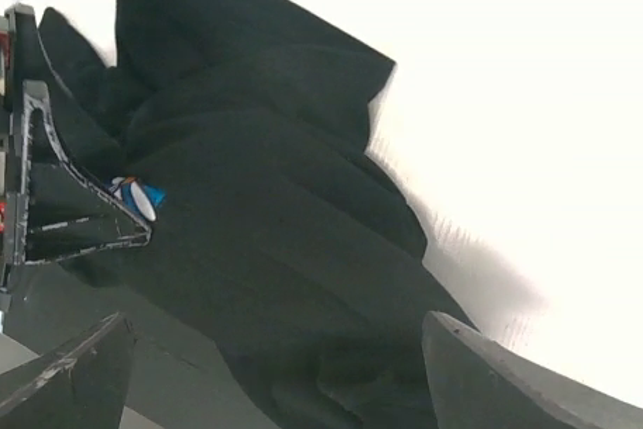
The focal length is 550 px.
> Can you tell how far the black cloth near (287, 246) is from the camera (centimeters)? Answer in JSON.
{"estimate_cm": 36.8}
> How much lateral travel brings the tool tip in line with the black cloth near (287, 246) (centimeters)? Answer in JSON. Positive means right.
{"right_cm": 0.5}
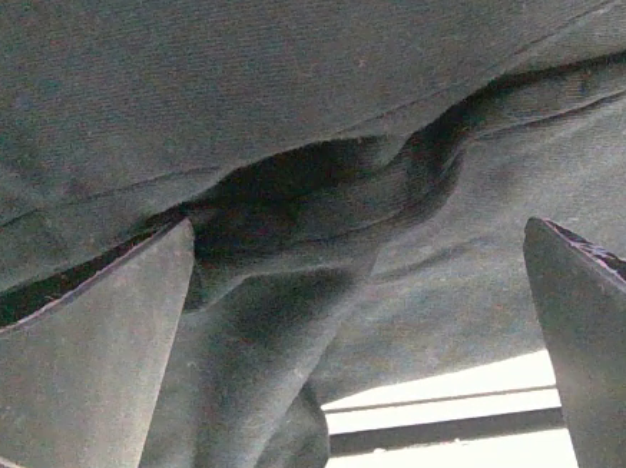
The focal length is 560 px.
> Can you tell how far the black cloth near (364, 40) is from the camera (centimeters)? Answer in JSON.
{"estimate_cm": 11.3}
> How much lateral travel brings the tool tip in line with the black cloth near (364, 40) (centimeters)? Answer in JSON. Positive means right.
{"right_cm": 0.2}
